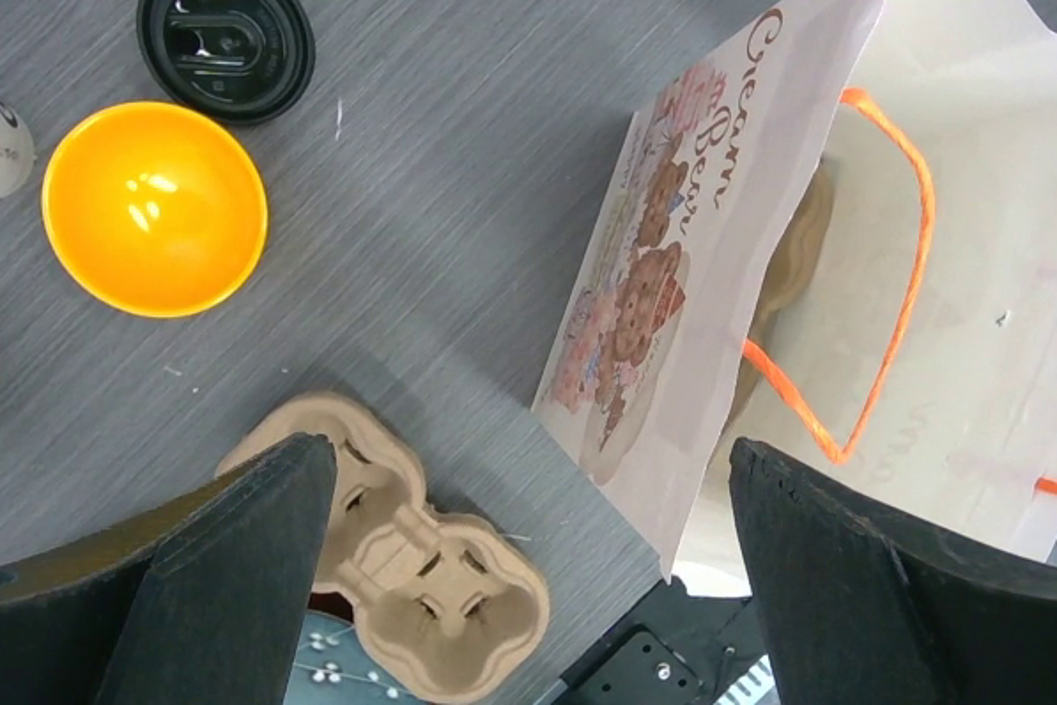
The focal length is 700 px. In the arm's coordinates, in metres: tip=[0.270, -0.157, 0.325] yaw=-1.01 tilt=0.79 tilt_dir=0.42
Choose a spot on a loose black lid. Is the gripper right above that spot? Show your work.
Loose black lid: pixel (227, 38)
Where the gripper would land: (468, 343)
Offset right in the picture ≈ -0.129 m
Offset up in the picture ≈ 0.171 m
Picture right, in the arm's axes = (cos(yaw), sin(yaw)) = (cos(-1.01), sin(-1.01)) = (0.532, -0.847)
Picture up, in the arm's axes = (-sin(yaw), cos(yaw)) = (0.847, 0.532)
Move = offset right × picture right + offset up × picture up = -0.129 × (0.532, -0.847) + 0.171 × (0.847, 0.532) = (0.076, 0.200) m
New position = tip + move = (0.270, -0.157) + (0.076, 0.200) = (0.346, 0.043) m
Length of the move = √(0.076² + 0.200²) = 0.214 m
Lined up (within 0.02 m)? 0.214 ≥ 0.02, so no
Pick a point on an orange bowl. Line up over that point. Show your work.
Orange bowl: pixel (156, 208)
Where the gripper would land: (468, 343)
Offset right in the picture ≈ -0.177 m
Offset up in the picture ≈ 0.081 m
Picture right, in the arm's axes = (cos(yaw), sin(yaw)) = (cos(-1.01), sin(-1.01)) = (0.532, -0.847)
Picture up, in the arm's axes = (-sin(yaw), cos(yaw)) = (0.847, 0.532)
Move = offset right × picture right + offset up × picture up = -0.177 × (0.532, -0.847) + 0.081 × (0.847, 0.532) = (-0.026, 0.193) m
New position = tip + move = (0.270, -0.157) + (-0.026, 0.193) = (0.244, 0.036) m
Length of the move = √((-0.026)² + 0.193²) = 0.195 m
Lined up before moving (within 0.02 m)? 0.195 ≥ 0.02, so no
